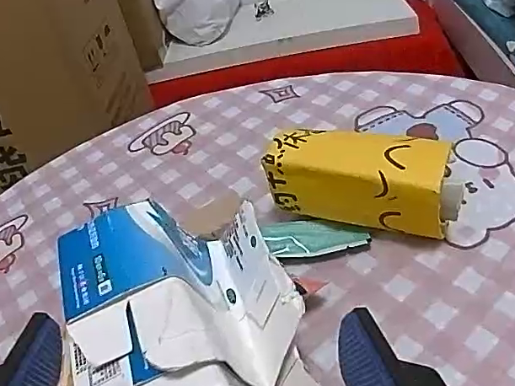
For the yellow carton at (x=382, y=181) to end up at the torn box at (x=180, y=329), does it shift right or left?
left

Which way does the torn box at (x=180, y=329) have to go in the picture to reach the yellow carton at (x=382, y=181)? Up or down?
up

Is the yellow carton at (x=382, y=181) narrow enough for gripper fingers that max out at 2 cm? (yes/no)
no

